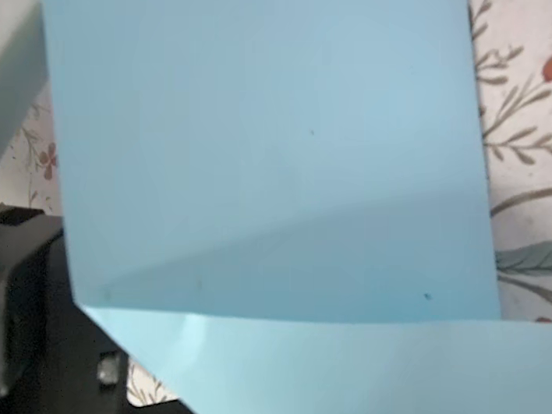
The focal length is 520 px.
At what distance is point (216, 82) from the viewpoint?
0.113 metres

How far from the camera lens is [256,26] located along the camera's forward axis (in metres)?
0.120

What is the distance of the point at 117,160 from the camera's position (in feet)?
0.331

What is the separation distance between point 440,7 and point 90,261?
0.343 ft

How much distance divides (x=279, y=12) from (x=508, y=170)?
67 mm

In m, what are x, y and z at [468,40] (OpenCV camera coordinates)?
(0.052, -0.040, 0.141)

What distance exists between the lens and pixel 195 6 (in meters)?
0.115

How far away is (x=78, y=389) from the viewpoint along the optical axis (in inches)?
4.49

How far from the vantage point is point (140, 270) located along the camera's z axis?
3.79 inches

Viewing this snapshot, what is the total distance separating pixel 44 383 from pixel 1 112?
0.054 metres

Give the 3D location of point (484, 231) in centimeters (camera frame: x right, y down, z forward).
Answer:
(5.4, 0.6, 12.9)

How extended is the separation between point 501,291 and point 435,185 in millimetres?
31

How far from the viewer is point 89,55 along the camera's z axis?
10.4cm

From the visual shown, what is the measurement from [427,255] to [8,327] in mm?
87

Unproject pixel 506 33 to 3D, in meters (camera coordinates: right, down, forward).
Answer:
(0.061, -0.042, 0.138)

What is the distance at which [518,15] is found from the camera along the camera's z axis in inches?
5.39

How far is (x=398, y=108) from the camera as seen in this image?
12.9 cm
